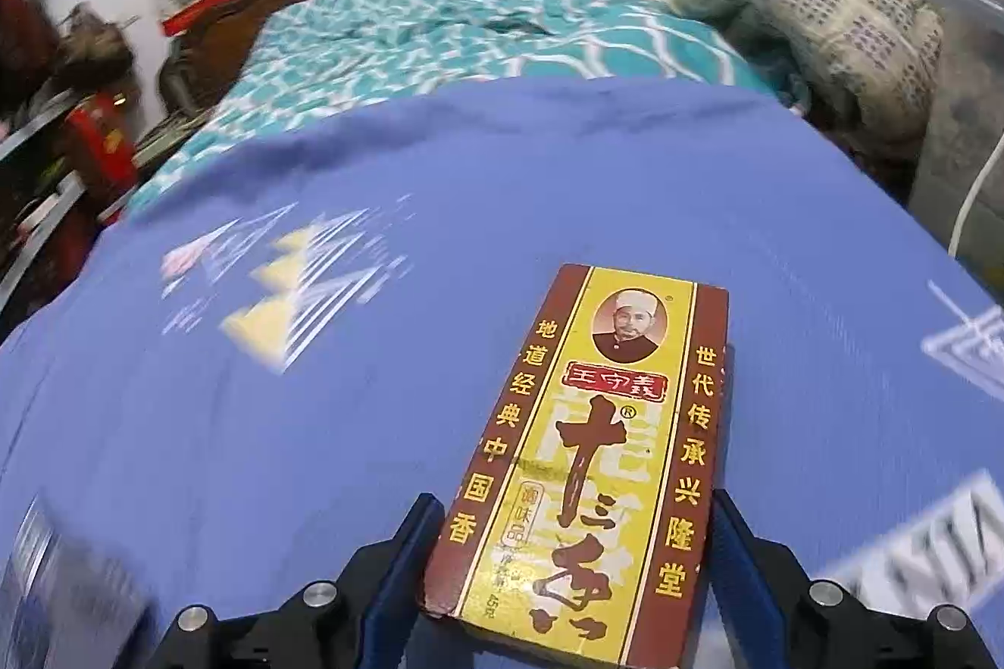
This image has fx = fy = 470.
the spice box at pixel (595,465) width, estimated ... 6 cm
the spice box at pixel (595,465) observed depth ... 11 cm
